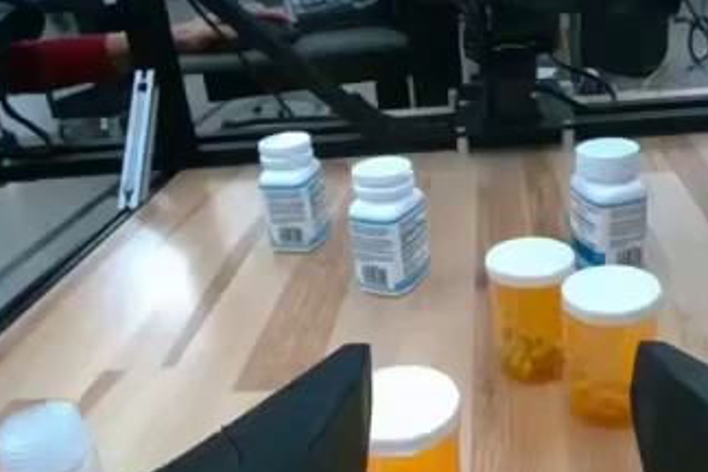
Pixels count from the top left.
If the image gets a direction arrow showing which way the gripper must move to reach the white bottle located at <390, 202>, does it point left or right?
Left

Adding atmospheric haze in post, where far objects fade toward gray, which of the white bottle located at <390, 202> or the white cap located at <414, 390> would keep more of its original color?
The white cap

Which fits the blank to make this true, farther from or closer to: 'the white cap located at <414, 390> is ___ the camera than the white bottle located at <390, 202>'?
Closer to

